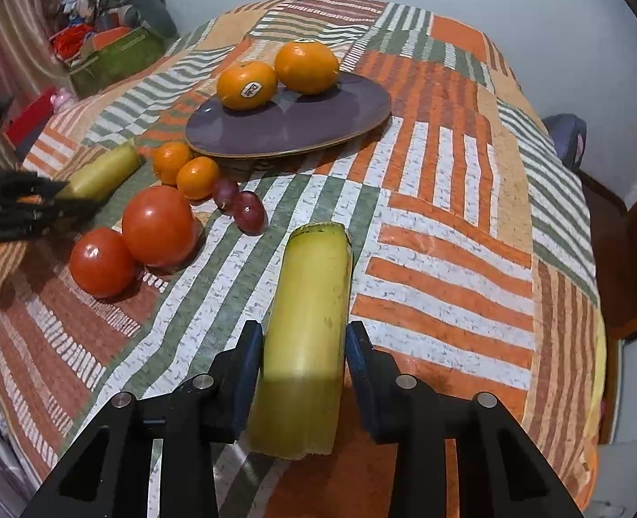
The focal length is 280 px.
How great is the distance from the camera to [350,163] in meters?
0.187

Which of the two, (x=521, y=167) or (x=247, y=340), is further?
(x=521, y=167)

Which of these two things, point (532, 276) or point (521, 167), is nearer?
point (532, 276)

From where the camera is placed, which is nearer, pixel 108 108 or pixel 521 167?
pixel 521 167

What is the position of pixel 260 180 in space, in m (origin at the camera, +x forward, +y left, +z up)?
(0.191, 0.041, 0.057)

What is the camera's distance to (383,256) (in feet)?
0.504

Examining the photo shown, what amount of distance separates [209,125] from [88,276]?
18.0 cm

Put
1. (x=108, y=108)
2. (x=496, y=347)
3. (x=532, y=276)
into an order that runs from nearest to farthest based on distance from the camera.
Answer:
(x=496, y=347)
(x=532, y=276)
(x=108, y=108)

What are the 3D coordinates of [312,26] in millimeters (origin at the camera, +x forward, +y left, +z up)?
(363, 3, 412)

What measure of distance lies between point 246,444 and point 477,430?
9.7 cm

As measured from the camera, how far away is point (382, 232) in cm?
16.1

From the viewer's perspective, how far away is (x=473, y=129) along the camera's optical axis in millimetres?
216

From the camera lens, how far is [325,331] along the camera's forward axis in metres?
0.097

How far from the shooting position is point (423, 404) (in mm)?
66

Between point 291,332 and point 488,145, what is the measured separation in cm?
24.2

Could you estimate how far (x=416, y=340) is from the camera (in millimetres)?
126

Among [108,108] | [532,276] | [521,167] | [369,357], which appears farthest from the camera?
[108,108]

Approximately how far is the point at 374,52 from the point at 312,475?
17.93 inches

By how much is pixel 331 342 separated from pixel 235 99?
9.48 inches

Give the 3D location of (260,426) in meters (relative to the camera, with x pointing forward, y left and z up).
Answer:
(0.086, 0.021, -0.061)

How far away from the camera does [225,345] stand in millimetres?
129

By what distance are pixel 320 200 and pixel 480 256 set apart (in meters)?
0.109

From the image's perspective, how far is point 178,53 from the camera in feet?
1.246
